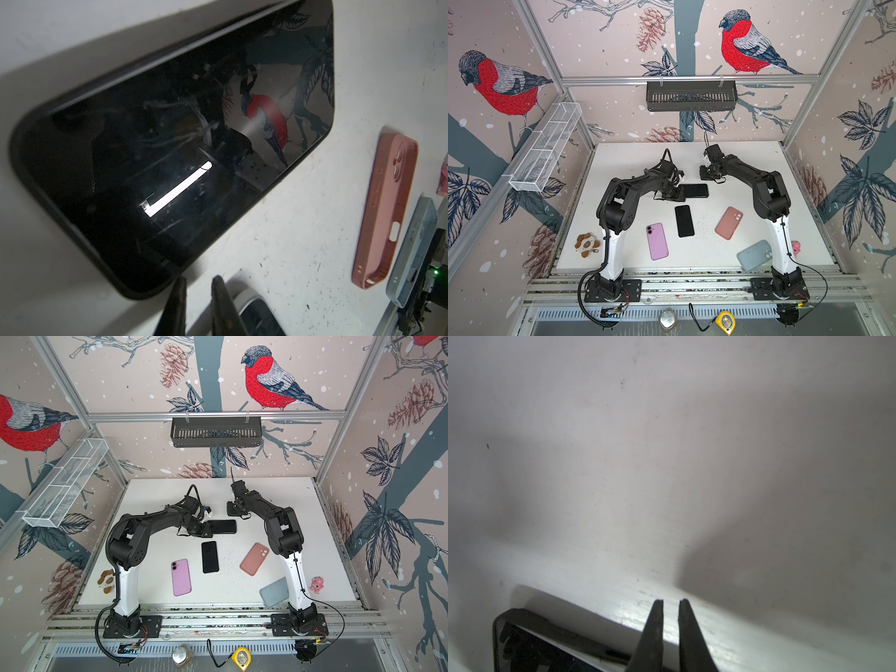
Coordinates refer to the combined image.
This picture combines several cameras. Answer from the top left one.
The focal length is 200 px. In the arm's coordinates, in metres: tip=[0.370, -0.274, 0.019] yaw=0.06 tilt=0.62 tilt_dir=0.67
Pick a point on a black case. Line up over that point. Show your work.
Black case: at (16, 159)
Spot straight below the gripper: (190, 279)
Error right in the image ≈ -0.060 m
Error up in the image ≈ 0.059 m
Image right, in the arm's axes = (cos(yaw), sin(yaw)) = (cos(0.06), sin(0.06)) = (0.998, 0.060)
Image up, in the arm's axes = (-sin(yaw), cos(yaw)) = (-0.060, 0.998)
Move = error right × image right + error up × image up = -0.060 × (0.998, 0.060) + 0.059 × (-0.060, 0.998) = (-0.063, 0.055) m
Target = tip + move = (0.370, -0.274) + (-0.063, 0.055) = (0.307, -0.219) m
Length of the move = √((-0.063)² + 0.055²) = 0.084 m
Lined up to begin with (within 0.02 m)? 0.084 ≥ 0.02, so no
